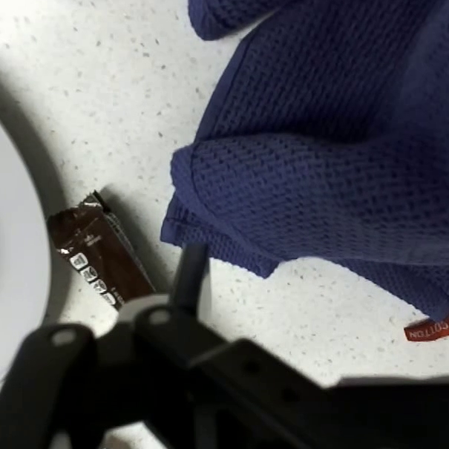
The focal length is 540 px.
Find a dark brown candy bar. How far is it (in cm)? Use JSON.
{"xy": [89, 240], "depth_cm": 27.9}
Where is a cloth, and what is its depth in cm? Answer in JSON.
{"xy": [353, 163], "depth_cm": 19.0}
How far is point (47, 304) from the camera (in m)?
0.32
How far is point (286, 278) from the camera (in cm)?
31.1
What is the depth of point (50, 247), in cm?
29.0
